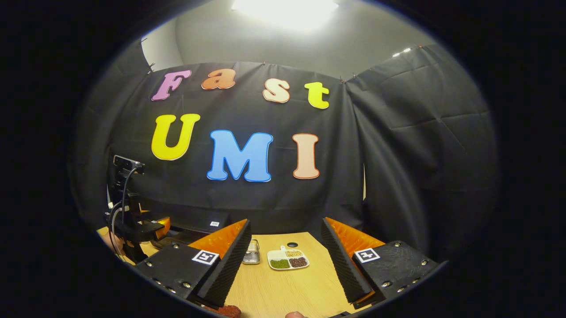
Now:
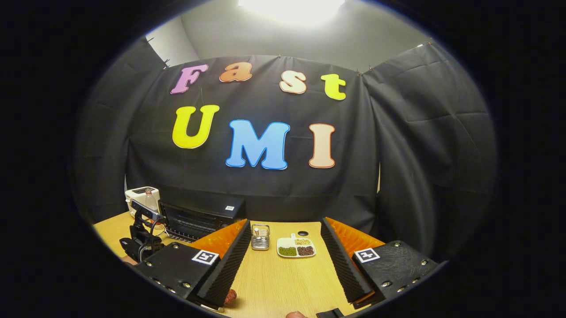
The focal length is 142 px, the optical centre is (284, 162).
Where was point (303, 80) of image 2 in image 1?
[287, 89]
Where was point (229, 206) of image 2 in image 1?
[214, 221]
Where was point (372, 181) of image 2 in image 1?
[358, 190]
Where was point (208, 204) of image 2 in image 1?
[192, 219]
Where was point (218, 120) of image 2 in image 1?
[198, 130]
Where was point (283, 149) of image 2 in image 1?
[266, 161]
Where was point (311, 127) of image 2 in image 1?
[294, 137]
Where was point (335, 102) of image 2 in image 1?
[319, 111]
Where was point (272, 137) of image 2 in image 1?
[255, 148]
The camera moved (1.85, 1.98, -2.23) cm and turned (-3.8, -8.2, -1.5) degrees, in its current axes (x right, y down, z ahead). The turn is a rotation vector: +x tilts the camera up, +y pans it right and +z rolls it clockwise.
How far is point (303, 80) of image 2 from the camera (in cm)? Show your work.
Same point in image 1: (287, 89)
Lens distortion: too large to triangulate
Estimated depth: about 80.3 cm
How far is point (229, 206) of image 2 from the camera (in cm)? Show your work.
Same point in image 1: (214, 221)
Lens distortion: too large to triangulate
Estimated depth: about 50.4 cm
